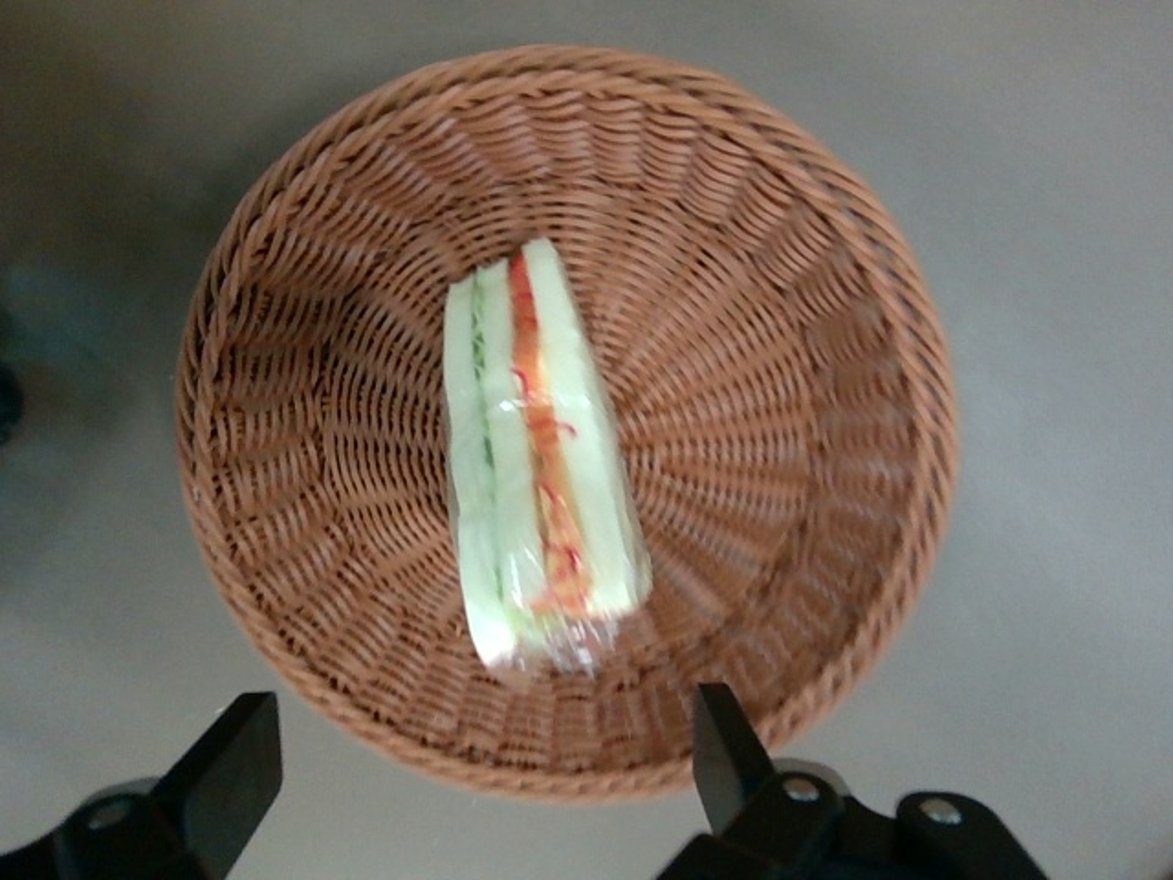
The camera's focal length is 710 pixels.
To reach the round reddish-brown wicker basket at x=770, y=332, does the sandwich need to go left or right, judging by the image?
right
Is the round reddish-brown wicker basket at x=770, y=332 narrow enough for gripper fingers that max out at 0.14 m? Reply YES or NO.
NO
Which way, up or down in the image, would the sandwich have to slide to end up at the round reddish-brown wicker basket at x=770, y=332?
up
